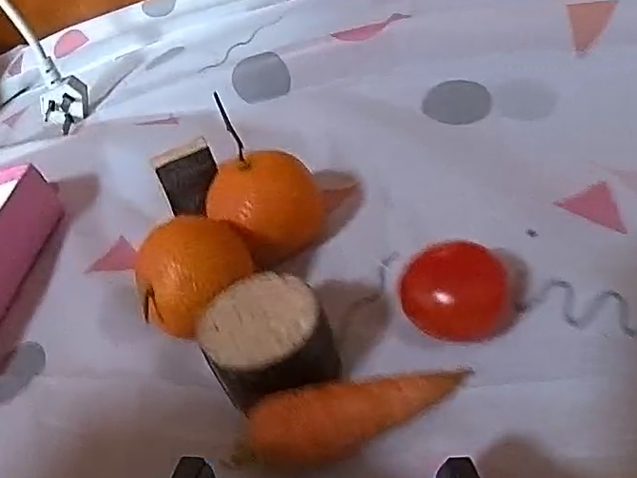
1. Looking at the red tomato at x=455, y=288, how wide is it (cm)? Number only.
3.0
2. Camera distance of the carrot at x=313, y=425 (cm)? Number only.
13.7
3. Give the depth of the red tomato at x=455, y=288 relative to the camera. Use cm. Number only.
15.2
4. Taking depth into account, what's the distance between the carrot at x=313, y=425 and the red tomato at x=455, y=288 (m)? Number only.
0.052
